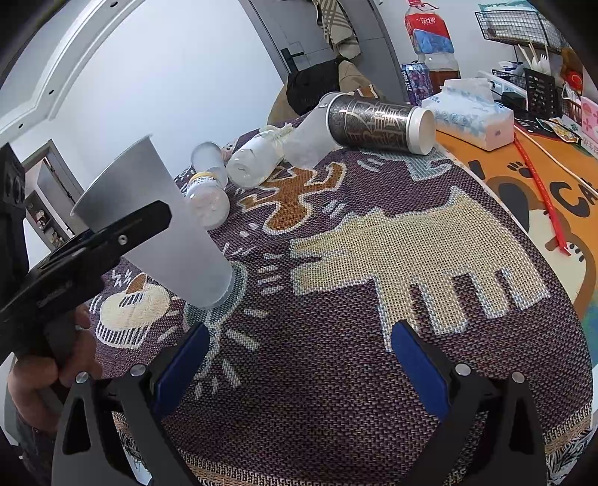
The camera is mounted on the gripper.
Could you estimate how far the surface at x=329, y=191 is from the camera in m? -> 0.257 m.
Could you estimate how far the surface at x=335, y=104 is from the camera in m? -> 0.268 m.
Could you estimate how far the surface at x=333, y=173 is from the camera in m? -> 0.283 m.
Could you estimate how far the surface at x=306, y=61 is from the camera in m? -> 1.209 m.
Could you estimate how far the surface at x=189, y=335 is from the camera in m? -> 0.093 m.
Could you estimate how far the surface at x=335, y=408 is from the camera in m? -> 0.108 m.
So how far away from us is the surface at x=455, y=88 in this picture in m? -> It's about 0.211 m away.
